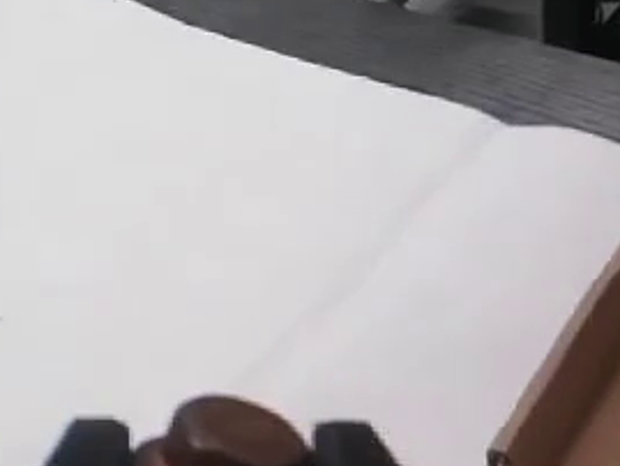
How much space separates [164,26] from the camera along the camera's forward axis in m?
0.653

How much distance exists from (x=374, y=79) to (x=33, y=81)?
0.193 meters

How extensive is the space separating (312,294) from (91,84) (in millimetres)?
214

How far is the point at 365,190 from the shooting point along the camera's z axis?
52.5cm

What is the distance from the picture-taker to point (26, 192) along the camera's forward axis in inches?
21.76

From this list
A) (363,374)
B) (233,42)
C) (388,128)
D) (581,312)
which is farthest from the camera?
(233,42)

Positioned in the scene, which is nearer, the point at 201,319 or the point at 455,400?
the point at 455,400

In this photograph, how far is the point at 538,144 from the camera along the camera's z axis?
53.1 cm

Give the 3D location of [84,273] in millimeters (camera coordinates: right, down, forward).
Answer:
(-102, 18, 505)

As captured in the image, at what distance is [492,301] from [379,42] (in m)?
0.204

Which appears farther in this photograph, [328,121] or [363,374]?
[328,121]

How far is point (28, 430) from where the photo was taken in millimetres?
443

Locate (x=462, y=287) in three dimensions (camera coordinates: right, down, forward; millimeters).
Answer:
(62, 22, 472)

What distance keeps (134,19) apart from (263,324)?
0.873ft

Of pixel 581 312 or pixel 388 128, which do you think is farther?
pixel 388 128

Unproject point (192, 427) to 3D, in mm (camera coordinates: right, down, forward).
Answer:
(-12, 19, 112)

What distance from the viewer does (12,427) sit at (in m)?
0.445

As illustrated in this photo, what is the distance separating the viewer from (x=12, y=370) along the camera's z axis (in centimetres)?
46.7

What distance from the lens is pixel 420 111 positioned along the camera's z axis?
0.564m

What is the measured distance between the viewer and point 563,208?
49.7cm

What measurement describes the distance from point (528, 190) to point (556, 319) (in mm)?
77

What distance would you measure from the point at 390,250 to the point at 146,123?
16.5 cm

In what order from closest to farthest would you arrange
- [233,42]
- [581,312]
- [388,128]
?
1. [581,312]
2. [388,128]
3. [233,42]
